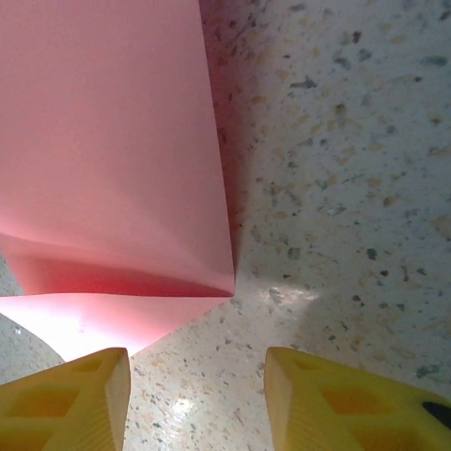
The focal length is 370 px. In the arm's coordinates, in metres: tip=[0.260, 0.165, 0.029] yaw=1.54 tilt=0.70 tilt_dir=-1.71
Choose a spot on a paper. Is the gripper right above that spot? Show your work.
Paper: at (65, 112)
Where the gripper would land: (243, 324)
Error right in the image ≈ -0.046 m
Error up in the image ≈ 0.059 m
Image right, in the arm's axes = (cos(yaw), sin(yaw)) = (cos(1.54), sin(1.54)) = (0.031, 1.000)
Image up, in the arm's axes = (-sin(yaw), cos(yaw)) = (-1.000, 0.031)
Move = error right × image right + error up × image up = -0.046 × (0.031, 1.000) + 0.059 × (-1.000, 0.031) = (-0.060, -0.044) m
Target = tip + move = (0.260, 0.165) + (-0.060, -0.044) = (0.200, 0.121) m
Length of the move = √((-0.060)² + (-0.044)²) = 0.074 m
Lined up (within 0.02 m)? 0.074 ≥ 0.02, so no
